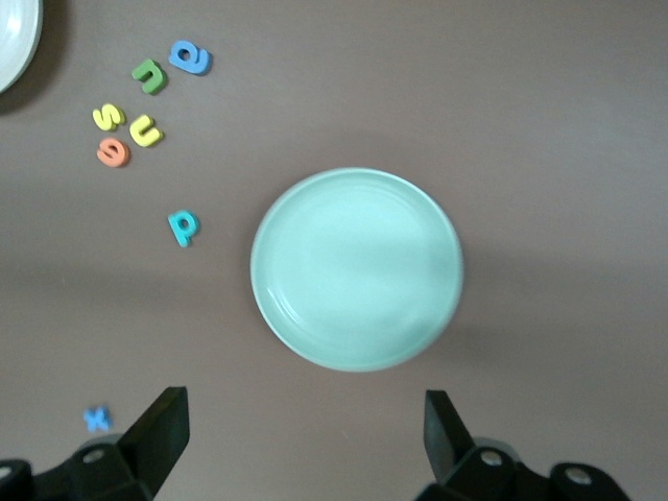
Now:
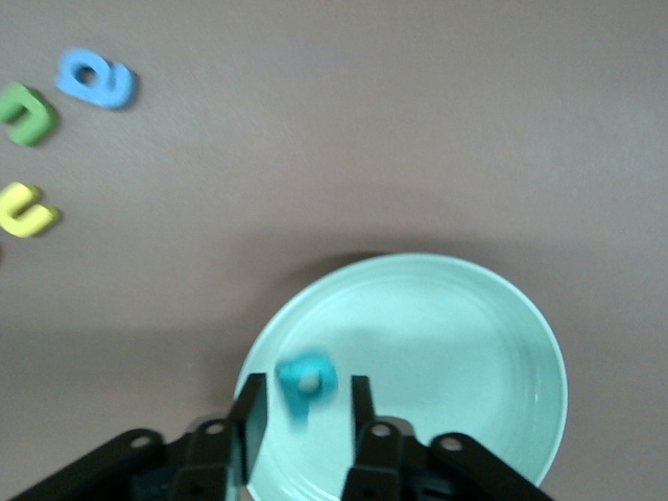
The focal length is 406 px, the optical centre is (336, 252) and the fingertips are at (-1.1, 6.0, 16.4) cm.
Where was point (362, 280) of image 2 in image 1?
[337, 187]
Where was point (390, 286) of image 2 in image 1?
[355, 193]
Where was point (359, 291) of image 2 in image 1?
[335, 195]
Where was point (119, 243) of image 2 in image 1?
[195, 154]
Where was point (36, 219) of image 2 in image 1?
[151, 136]
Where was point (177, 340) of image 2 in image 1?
[224, 216]
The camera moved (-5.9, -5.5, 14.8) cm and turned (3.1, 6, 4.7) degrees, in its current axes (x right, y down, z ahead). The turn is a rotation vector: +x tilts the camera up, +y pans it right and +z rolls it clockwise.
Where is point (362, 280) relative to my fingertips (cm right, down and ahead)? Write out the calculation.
Match in image 1: (337, 187)
Lens distortion: small
Corrected for the turn = (337, 187) rotated by (-3.1, -6, -4.7) degrees = (290, 211)
Disparity in x = 290 - 362 = -72 px
Pixels from centre = 290 - 336 = -46 px
Depth = (focal length * move right - pixels from centre * move ahead) / disparity = (406 * (-5.9) - (-46) * 14.8) / (-72) = (-2395.4 - (-680.8)) / (-72) = -1714.6 / (-72) = 23.8 cm
Right of the camera = (x - centre x) * depth / focal length = (362 - 336) * 23.8 / 406 = 1.5 cm
Down from the camera = (y - centre y) * depth / focal length = (280 - 252) * 23.8 / 406 = 1.6 cm
From the fingertips = (right, down, depth) - fingertips = (1.5, 1.6, 23.8) - (-1.1, 6.0, 16.4) = (2.6, -4.4, 7.4) cm
Between the fingers? no
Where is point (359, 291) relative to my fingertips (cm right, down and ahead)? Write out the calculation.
Match in image 1: (335, 195)
Lens distortion: small
Corrected for the turn = (335, 195) rotated by (-3.1, -6, -4.7) degrees = (289, 219)
Disparity in y = 219 - 291 = -72 px
Pixels from centre = 219 - 252 = -33 px
Depth = (focal length * move down - pixels from centre * move ahead) / disparity = (406 * (-5.5) - (-33) * 14.8) / (-72) = (-2233 - (-488.4)) / (-72) = -1744.6 / (-72) = 24.2 cm
Right of the camera = (x - centre x) * depth / focal length = (359 - 336) * 24.2 / 406 = 1.4 cm
Down from the camera = (y - centre y) * depth / focal length = (291 - 252) * 24.2 / 406 = 2.3 cm
From the fingertips = (right, down, depth) - fingertips = (1.4, 2.3, 24.2) - (-1.1, 6.0, 16.4) = (2.5, -3.7, 7.8) cm
Between the fingers? no
